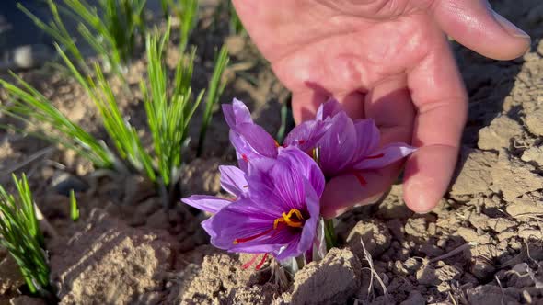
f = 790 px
Prompt: Sanity check: how long is the green grass blade near <213, 94> really in mm? A rough figure will do.
Response: 59 mm

Prompt: Checking: how far is the purple saffron flower near <267, 206> from the green grass blade near <213, 94> in mm? A rough figure will do.
Response: 111 mm

Prompt: What's the minimum gripper opening that fits around the purple petal near <247, 229> in mm? A rough figure will do.
Response: 20 mm

